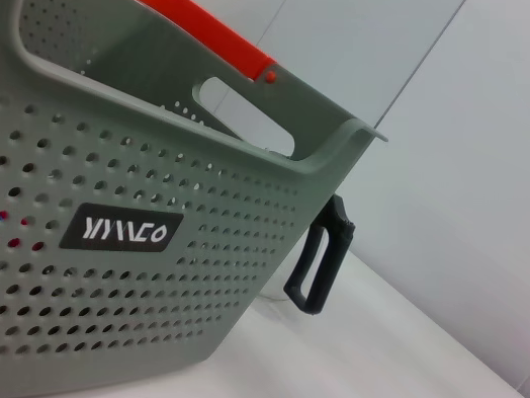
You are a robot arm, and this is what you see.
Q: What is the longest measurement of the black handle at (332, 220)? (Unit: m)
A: 0.102
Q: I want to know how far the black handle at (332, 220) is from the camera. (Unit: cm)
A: 54.8
